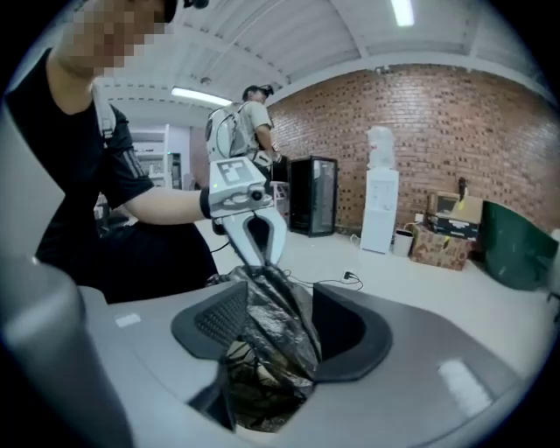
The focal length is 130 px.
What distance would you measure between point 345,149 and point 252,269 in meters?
2.022

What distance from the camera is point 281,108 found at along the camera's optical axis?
2.132m

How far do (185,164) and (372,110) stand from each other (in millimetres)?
6235

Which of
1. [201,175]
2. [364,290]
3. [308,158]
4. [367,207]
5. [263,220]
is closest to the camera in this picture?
[263,220]

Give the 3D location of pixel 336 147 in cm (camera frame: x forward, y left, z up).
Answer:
(168.6, -80.9, 102.8)

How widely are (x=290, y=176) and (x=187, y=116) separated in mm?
2626

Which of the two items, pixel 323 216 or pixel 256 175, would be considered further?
pixel 323 216

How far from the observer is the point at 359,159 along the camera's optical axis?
1.522 meters

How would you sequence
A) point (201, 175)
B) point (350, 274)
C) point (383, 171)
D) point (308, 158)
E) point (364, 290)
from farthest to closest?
point (201, 175) > point (308, 158) > point (383, 171) > point (350, 274) > point (364, 290)

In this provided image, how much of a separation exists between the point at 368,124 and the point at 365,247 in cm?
156.6

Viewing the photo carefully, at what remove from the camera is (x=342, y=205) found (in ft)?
5.899

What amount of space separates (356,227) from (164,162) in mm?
3449

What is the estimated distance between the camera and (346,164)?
1.655m

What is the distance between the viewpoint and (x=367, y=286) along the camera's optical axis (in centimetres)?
75.9

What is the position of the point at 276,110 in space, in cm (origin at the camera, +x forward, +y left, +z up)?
(221.5, 6.7, 216.9)

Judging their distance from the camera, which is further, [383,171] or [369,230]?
[369,230]

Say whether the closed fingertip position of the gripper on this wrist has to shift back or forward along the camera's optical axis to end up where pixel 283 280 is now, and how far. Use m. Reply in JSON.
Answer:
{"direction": "forward", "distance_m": 0.025}

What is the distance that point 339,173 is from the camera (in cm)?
174.2

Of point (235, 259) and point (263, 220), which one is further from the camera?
point (235, 259)

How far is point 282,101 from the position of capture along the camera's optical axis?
208.1 centimetres

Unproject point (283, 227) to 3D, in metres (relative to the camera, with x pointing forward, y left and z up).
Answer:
(0.198, -0.004, -0.013)

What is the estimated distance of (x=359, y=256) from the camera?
1.167 metres

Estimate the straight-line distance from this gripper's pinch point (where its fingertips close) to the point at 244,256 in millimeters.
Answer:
59

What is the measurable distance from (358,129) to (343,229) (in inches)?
55.99

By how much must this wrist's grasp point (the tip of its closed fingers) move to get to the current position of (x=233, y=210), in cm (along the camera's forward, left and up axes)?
(8.5, 6.4, 6.5)

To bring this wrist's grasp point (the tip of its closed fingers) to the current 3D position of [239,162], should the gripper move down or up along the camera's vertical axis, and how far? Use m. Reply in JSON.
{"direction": "up", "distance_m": 0.150}

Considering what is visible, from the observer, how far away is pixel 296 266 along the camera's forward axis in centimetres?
107.0
